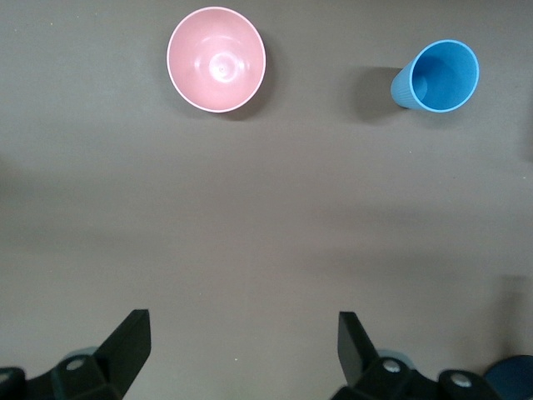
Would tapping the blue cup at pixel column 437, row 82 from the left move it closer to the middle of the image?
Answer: No
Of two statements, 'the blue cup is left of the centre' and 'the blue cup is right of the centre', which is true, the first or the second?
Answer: The second
